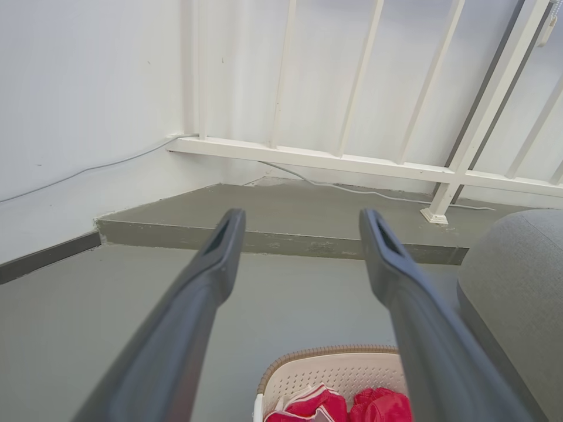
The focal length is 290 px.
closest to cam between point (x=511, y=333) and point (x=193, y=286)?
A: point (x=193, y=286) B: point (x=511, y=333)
A
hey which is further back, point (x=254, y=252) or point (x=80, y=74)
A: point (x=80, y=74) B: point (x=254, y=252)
B
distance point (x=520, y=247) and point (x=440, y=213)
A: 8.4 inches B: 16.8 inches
B
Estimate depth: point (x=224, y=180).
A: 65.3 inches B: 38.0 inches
B
